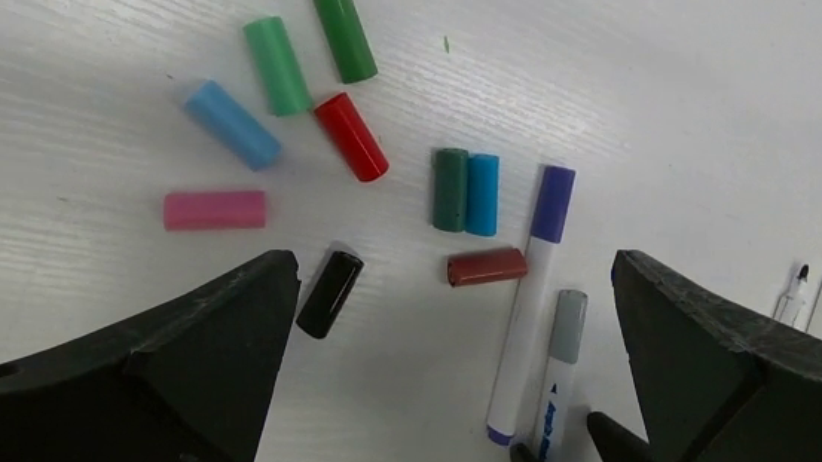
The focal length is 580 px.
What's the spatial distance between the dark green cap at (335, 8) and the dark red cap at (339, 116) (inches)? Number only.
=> 1.4
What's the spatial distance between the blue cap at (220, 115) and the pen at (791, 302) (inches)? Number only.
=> 11.5
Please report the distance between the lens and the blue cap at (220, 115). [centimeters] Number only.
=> 17.8
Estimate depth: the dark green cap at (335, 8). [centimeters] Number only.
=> 18.4
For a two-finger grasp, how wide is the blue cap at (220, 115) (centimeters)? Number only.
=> 1.2
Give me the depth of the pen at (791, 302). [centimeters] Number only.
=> 30.9
